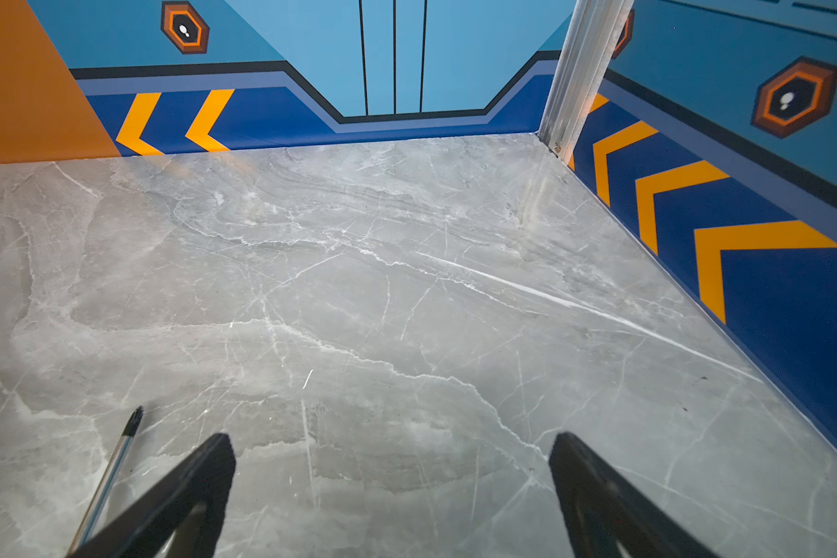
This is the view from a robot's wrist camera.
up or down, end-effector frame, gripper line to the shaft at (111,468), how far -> In the tool frame, the up-or-down offset from the tool line to the shaft at (111,468) is 6.6 cm down.
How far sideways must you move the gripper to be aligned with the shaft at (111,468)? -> In the left-right direction, the shaft at (111,468) is displaced from the claw by 14.3 cm to the left.
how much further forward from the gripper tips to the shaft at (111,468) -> In the gripper's forward direction, the gap from the tips to the shaft at (111,468) measures 3.8 cm.
